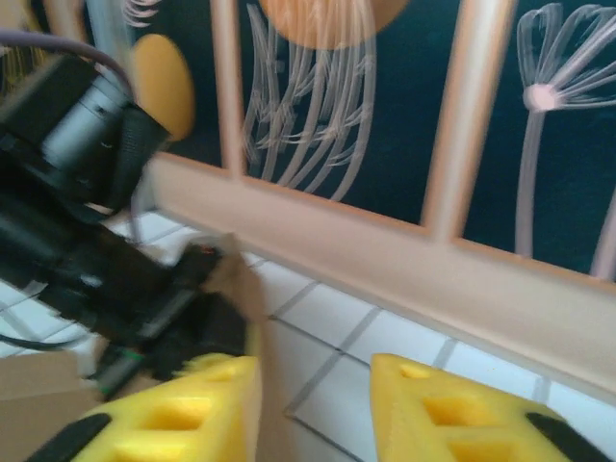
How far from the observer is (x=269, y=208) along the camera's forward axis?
61.7 cm

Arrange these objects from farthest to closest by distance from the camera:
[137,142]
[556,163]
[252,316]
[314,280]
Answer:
[314,280], [252,316], [556,163], [137,142]

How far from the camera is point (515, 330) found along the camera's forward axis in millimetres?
446

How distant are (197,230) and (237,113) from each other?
0.229 m

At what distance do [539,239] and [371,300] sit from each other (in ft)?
0.715

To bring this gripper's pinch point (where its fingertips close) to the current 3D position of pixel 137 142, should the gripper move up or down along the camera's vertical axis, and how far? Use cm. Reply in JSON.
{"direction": "up", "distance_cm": 8.4}

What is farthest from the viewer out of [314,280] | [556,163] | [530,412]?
[314,280]

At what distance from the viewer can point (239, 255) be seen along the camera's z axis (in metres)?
0.611

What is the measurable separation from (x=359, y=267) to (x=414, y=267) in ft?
0.274

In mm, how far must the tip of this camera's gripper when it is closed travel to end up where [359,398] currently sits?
322

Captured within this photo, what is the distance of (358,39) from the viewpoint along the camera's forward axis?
0.433 m

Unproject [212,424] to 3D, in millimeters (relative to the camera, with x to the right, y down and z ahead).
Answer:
(-16, 31, 61)

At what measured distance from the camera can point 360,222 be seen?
0.524 m

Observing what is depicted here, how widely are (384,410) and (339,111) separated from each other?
45.5 centimetres

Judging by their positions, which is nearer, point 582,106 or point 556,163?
point 582,106

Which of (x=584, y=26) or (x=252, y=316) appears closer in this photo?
(x=584, y=26)

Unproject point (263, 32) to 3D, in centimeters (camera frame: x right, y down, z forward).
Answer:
(-5.9, -27.1, 50.4)

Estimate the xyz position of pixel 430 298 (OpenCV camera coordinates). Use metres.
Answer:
(0.162, 0.084, 0.500)

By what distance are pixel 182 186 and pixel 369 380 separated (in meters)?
0.712

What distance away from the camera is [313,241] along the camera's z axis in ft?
1.923

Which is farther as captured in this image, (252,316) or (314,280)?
(314,280)

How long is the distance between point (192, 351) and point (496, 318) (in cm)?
37.5

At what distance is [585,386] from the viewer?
40.1cm

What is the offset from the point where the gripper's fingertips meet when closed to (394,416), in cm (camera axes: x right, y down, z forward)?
(1.2, -0.4, -3.0)

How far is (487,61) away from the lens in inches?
14.44

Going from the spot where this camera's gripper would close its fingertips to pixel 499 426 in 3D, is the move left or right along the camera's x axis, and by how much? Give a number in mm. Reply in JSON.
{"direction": "right", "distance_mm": 28}

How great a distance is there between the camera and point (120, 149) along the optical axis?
0.203 m
